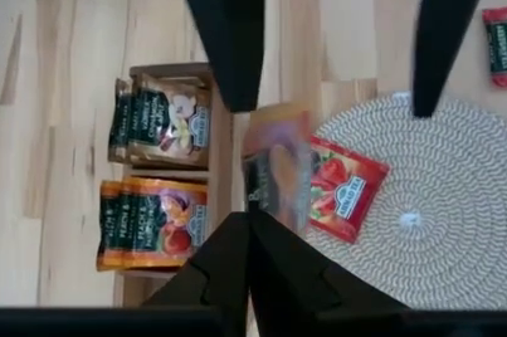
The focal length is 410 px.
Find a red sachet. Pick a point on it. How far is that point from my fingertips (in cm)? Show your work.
Where the fingertips would meet: pixel (250, 232), depth ≈ 11.0 cm
Red sachet: pixel (349, 176), depth ≈ 31.1 cm
Forward = object depth − fingertip depth = 31.1 − 11.0 = 20.1 cm
Right of the fingertips ≈ 9.4 cm
Down from the fingertips ≈ -0.7 cm
Total distance = √(forward² + right² + down²) = √(20.1² + 9.4² + (-0.7)²) = 22.2 cm
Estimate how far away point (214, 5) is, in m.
0.090
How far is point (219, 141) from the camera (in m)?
0.322
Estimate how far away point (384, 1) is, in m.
0.338
